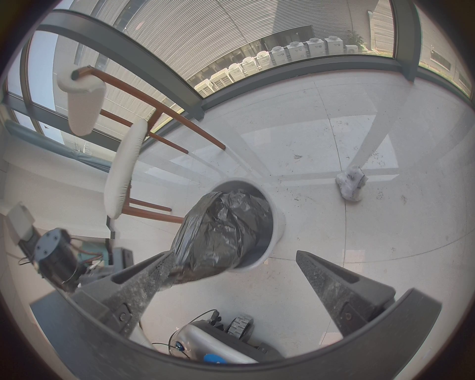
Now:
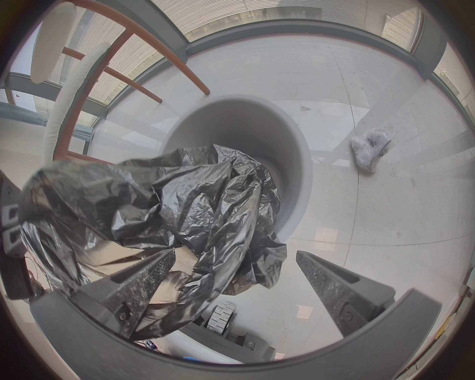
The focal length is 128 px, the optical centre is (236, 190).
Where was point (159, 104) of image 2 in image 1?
[186, 154]
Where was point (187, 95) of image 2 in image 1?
[208, 148]
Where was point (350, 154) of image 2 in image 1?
[336, 189]
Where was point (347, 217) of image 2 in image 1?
[338, 240]
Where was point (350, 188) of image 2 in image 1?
[339, 217]
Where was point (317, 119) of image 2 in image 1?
[307, 164]
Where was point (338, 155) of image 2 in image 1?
[326, 191]
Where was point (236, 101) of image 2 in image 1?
[240, 179]
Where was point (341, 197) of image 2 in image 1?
[331, 225]
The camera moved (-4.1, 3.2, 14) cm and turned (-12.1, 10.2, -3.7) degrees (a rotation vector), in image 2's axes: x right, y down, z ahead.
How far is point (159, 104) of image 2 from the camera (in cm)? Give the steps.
Same point in image 1: (186, 154)
Lens distortion: too large to triangulate
Estimated depth ≈ 56.6 cm
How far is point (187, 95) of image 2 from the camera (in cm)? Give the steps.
Same point in image 1: (208, 148)
Lens distortion: too large to triangulate
Estimated depth ≈ 49.3 cm
